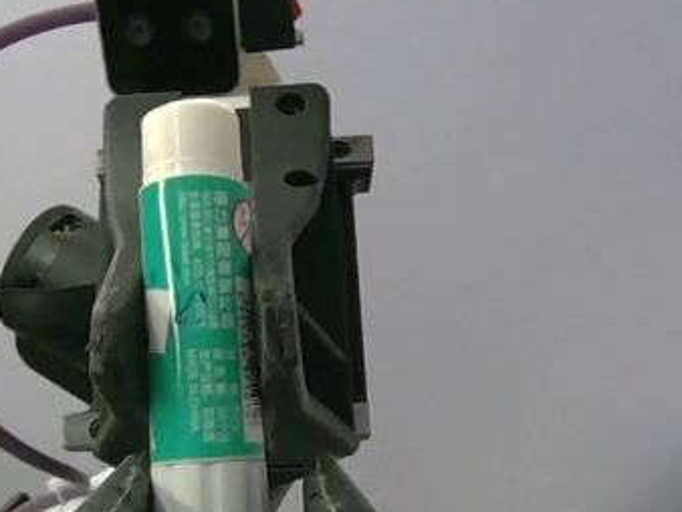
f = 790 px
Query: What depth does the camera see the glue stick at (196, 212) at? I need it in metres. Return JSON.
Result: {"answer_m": 0.13}
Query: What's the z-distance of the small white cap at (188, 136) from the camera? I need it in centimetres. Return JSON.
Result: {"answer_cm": 13}
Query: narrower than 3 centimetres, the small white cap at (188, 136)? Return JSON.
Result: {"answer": true}
